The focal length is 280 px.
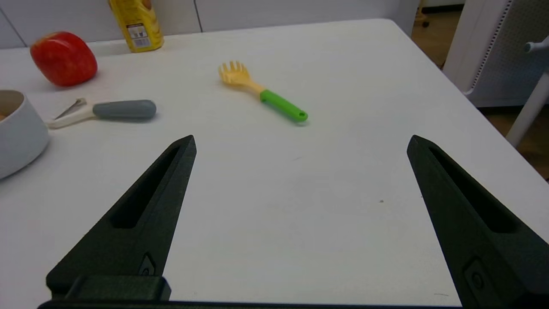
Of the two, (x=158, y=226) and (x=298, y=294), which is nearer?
(x=158, y=226)

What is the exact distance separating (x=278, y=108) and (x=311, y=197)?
0.471ft

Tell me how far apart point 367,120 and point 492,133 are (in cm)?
12.5

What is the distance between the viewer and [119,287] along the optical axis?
0.199 feet

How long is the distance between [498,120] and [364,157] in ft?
5.30

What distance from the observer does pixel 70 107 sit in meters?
0.40

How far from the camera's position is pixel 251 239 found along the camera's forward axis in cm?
21.1

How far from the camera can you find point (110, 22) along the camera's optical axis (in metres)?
0.60

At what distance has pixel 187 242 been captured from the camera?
21.3 centimetres

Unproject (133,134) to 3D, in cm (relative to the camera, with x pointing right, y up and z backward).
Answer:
(-17.2, 2.8, -33.3)

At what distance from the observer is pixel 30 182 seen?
278mm

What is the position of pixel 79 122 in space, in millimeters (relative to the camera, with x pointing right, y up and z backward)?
(-260, 48, -366)

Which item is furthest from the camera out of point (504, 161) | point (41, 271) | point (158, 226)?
point (504, 161)

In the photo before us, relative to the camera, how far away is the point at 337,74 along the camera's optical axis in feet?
1.36

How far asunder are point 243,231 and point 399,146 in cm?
17.9

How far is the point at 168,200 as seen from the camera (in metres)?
0.10

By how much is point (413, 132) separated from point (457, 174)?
220 millimetres

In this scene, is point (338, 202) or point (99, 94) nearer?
point (338, 202)

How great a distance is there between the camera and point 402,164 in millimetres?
263

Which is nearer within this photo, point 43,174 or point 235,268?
point 235,268

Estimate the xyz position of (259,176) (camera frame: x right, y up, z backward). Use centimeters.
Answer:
(-1.6, -1.7, -26.3)

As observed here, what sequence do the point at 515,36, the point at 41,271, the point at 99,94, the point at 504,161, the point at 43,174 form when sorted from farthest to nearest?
the point at 515,36 > the point at 99,94 > the point at 43,174 > the point at 504,161 > the point at 41,271

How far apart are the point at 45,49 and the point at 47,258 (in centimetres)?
35.7
